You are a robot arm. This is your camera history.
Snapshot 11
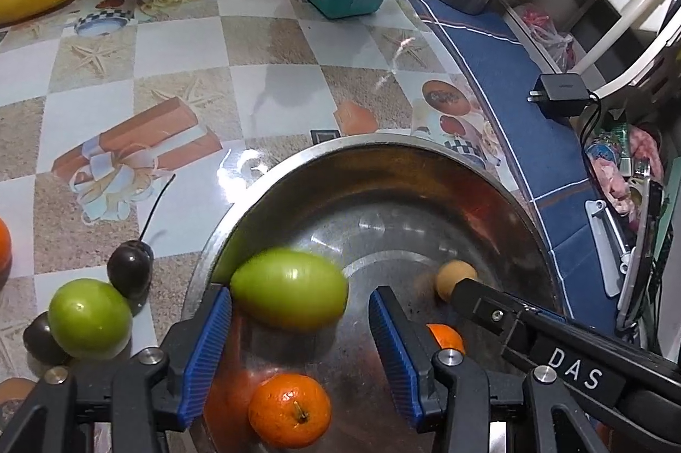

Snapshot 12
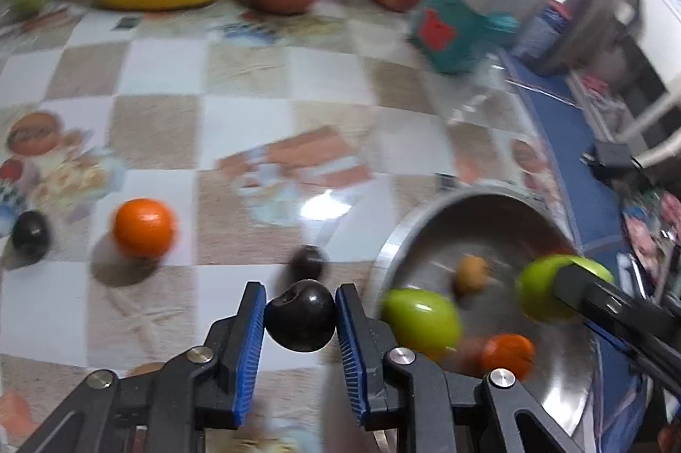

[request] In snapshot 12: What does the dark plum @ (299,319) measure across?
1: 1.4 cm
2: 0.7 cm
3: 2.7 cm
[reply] 3
